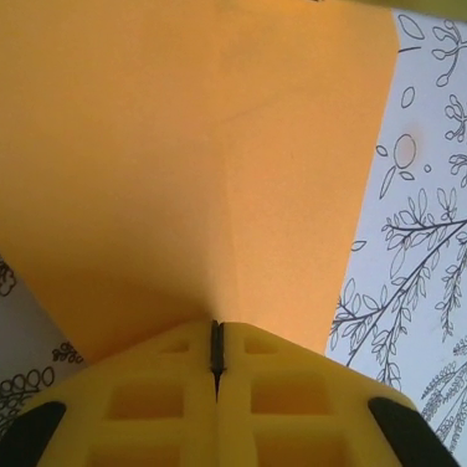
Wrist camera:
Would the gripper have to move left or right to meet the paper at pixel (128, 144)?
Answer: left
